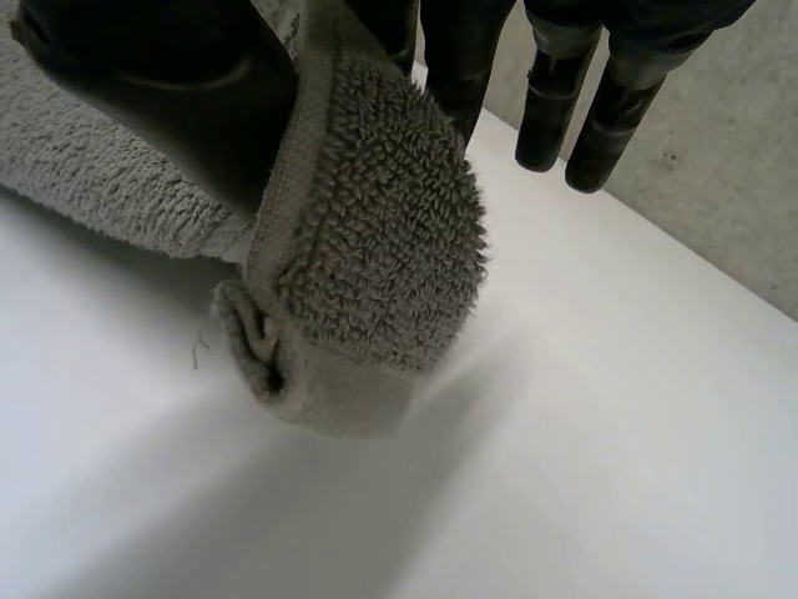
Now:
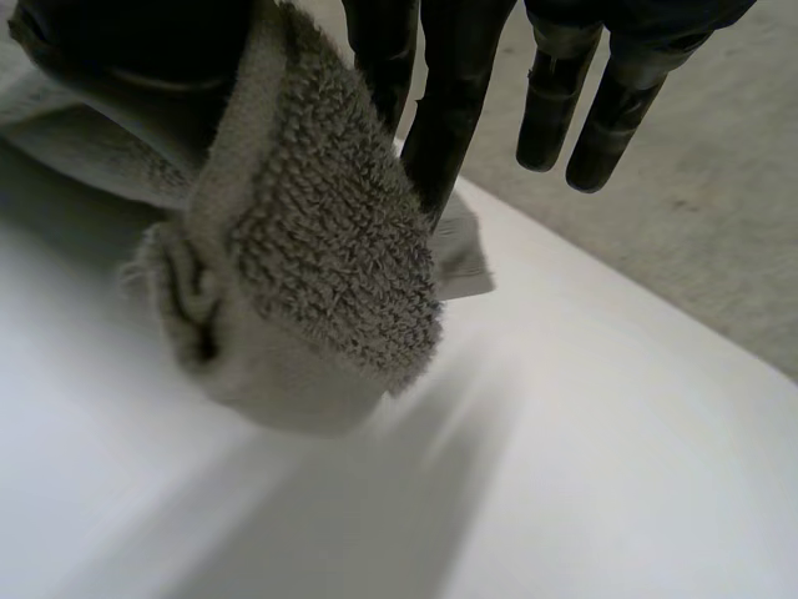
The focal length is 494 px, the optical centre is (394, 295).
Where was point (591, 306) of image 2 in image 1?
[743, 341]
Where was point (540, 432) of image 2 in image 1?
[705, 483]
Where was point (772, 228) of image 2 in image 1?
out of view
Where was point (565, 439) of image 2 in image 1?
[731, 494]
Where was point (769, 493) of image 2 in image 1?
out of view
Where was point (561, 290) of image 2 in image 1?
[710, 320]
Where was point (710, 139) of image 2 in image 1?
out of view
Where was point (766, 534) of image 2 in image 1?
out of view
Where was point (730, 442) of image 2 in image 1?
out of view
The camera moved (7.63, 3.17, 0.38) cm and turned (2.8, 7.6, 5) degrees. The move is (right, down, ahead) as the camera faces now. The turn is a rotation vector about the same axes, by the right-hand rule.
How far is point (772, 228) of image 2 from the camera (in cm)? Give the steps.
Match in image 1: out of view, so can't triangulate
Estimated depth ≈ 55.2 cm
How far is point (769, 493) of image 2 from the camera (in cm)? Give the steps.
Match in image 1: out of view, so can't triangulate
Estimated depth ≈ 40.8 cm
